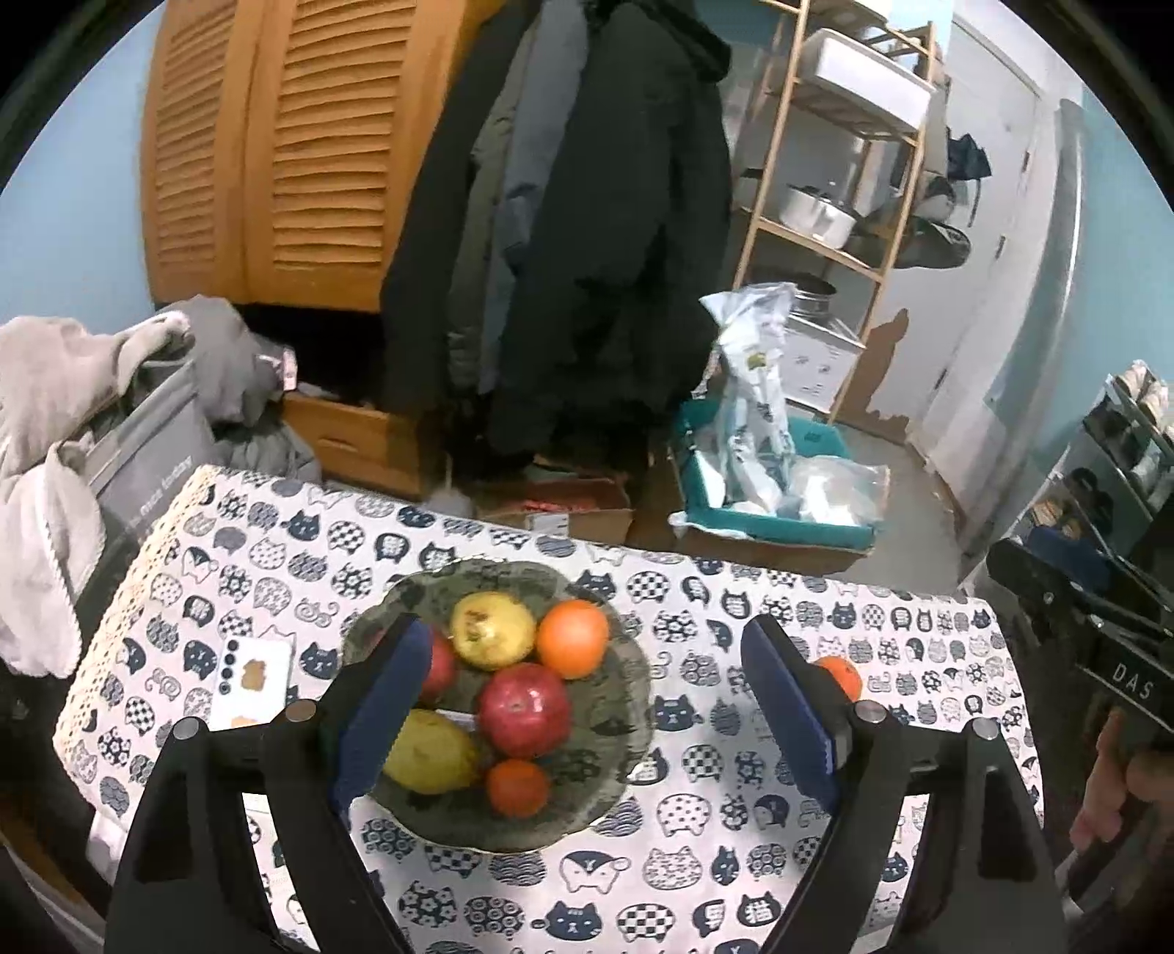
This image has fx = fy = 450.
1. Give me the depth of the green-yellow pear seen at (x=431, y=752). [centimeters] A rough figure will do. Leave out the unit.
25
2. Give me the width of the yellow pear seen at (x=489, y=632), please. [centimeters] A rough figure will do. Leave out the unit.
7
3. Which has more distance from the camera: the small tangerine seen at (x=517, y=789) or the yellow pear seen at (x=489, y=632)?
yellow pear
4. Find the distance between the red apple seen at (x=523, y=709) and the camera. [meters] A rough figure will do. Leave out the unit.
0.28
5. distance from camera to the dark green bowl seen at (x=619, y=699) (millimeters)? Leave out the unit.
346
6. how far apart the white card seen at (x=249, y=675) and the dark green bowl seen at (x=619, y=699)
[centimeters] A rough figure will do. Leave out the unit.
32
